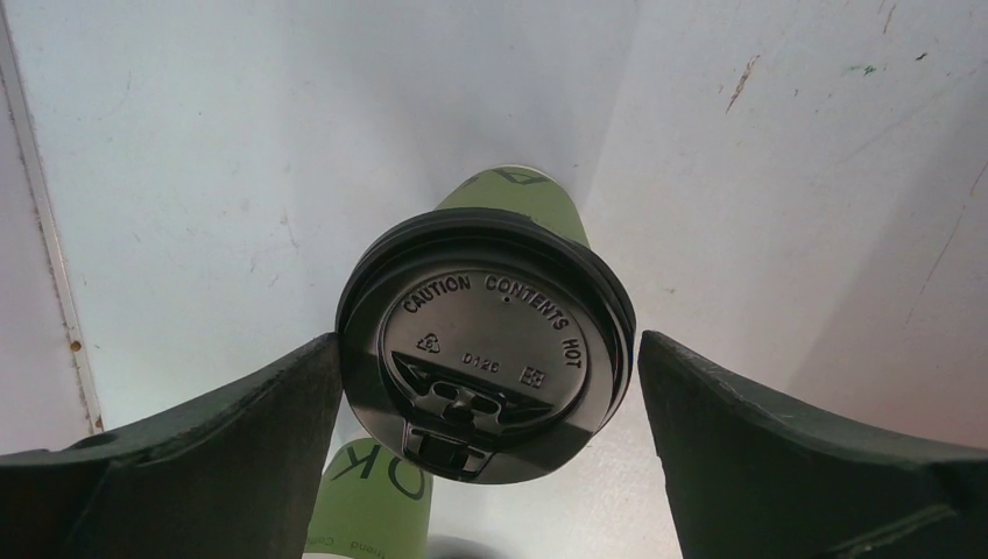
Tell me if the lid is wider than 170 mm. Nope.
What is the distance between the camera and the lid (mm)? 133 mm.
